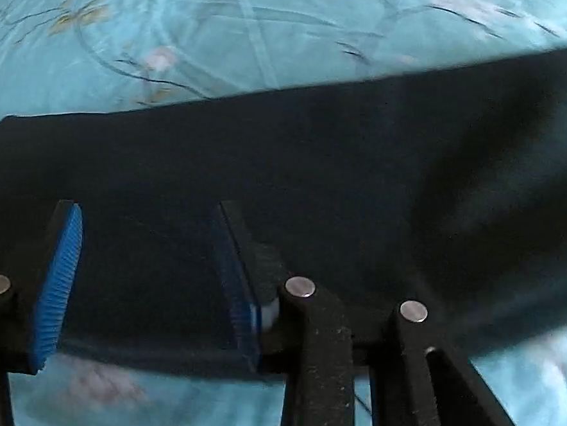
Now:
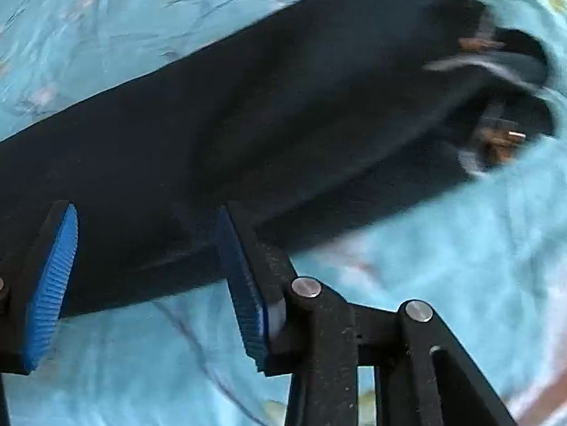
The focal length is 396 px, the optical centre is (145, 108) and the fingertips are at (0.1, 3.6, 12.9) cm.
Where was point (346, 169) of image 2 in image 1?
out of view
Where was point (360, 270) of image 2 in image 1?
[558, 368]
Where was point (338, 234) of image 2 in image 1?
[553, 328]
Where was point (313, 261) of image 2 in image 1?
[524, 355]
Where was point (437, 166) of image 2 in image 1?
out of view
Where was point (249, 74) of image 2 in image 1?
[488, 122]
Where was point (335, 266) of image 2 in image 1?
[540, 362]
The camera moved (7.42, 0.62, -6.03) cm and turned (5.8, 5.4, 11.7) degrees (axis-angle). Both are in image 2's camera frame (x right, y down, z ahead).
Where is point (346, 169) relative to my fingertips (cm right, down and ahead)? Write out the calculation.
Same point in image 1: out of view, so can't triangulate
Depth ~ 12.3 cm
Right of the camera ~ 6.9 cm
Down from the camera ~ 2.1 cm
From the fingertips = (right, down, depth) - fingertips = (6.9, 2.1, 12.3) - (0.1, 3.6, 12.9) = (6.8, -1.5, -0.6) cm
If I closed now, would that point be between the fingertips? no
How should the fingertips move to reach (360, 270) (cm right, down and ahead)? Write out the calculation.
Same point in image 1: (558, 368)
Lens distortion: too large to triangulate
Depth ~ 11.7 cm
Right of the camera ~ 7.6 cm
Down from the camera ~ 5.7 cm
From the fingertips = (right, down, depth) - fingertips = (7.6, 5.7, 11.7) - (0.1, 3.6, 12.9) = (7.5, 2.1, -1.2) cm
If I closed now, would that point be between the fingertips? no
